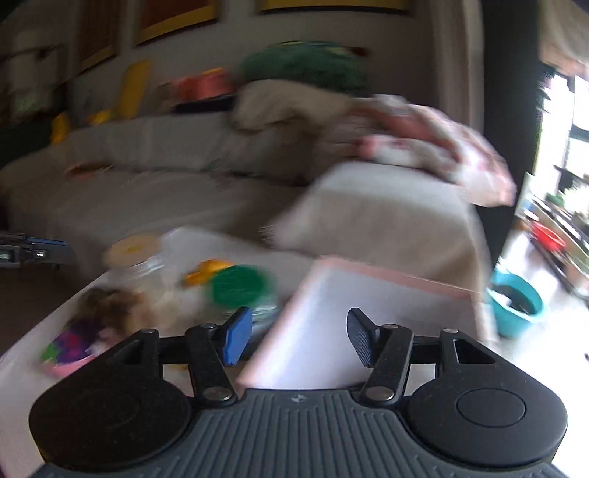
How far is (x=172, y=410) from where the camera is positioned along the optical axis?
47mm

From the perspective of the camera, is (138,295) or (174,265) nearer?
(138,295)

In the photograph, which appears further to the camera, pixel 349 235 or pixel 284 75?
pixel 284 75

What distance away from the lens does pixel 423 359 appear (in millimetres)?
82

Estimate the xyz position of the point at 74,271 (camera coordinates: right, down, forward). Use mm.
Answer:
(-870, 95, 800)

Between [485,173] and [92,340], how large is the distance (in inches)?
26.55

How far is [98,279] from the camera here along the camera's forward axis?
0.36 m

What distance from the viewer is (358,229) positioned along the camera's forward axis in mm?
385

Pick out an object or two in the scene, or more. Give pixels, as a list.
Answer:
- pink-edged white box [368,305]
- teal bowl [515,302]

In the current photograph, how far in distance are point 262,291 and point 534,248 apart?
254.8cm

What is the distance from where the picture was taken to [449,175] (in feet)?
1.42

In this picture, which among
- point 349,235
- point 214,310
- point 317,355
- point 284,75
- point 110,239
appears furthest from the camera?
point 284,75

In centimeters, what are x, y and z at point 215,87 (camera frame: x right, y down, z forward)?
(-37.6, -72.9, 105.6)

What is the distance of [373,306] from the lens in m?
0.33

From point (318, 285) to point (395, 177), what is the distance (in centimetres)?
22.6

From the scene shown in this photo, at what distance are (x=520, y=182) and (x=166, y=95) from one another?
1.61 metres

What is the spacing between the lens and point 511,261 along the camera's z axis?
1.52m

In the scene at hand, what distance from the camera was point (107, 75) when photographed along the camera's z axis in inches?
51.41
